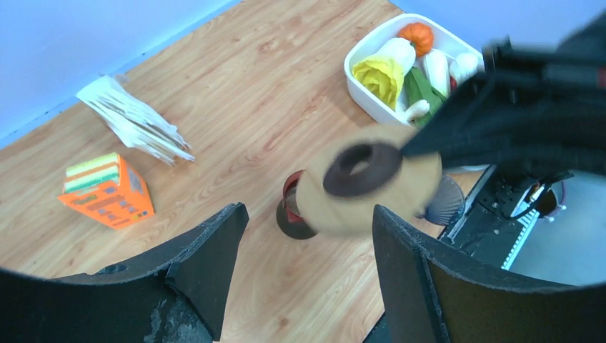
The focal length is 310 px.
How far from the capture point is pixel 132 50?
2.191ft

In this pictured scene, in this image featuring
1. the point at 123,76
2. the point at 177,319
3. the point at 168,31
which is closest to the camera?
the point at 177,319

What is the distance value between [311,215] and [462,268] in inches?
6.37

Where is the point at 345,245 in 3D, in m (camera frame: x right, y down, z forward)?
(0.067, 0.128, 0.560)

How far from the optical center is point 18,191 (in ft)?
1.764

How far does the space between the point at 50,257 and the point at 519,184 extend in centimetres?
86.0

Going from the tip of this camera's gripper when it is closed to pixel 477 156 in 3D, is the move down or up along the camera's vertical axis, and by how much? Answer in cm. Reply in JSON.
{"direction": "up", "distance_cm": 3.0}

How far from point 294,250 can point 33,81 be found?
567mm

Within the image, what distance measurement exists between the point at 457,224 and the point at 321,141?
1.019 feet

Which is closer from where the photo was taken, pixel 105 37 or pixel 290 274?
pixel 290 274

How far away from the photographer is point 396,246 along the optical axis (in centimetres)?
10.7

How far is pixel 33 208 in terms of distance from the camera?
20.83 inches

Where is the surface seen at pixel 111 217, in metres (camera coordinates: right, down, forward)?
(-0.311, 0.068, 0.483)

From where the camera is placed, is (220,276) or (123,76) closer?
(220,276)

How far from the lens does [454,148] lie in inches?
8.33

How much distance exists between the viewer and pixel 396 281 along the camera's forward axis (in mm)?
107

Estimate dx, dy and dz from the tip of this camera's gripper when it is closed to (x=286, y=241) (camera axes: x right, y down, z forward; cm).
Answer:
(-3.7, 10.3, 40.2)

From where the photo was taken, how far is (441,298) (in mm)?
73

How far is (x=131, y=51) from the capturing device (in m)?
0.668

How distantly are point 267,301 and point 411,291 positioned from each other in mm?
463

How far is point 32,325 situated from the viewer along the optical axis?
4.0 centimetres

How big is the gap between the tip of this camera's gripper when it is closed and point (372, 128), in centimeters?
13.5

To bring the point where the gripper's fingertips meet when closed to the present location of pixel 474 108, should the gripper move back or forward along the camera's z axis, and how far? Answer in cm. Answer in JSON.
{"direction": "forward", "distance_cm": 6.5}

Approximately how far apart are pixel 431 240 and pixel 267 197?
19.46 inches

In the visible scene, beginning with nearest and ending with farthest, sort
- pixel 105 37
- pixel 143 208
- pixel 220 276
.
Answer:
1. pixel 220 276
2. pixel 143 208
3. pixel 105 37

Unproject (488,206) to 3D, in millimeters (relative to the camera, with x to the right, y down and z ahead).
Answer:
(357, 63, 609)

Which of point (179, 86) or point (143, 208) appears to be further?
point (179, 86)
